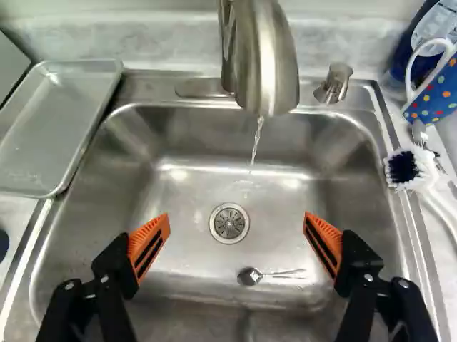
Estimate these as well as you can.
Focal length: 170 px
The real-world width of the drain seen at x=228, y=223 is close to 5 inches.
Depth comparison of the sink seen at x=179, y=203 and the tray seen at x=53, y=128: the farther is the sink.
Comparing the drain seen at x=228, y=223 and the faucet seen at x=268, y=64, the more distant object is the drain.
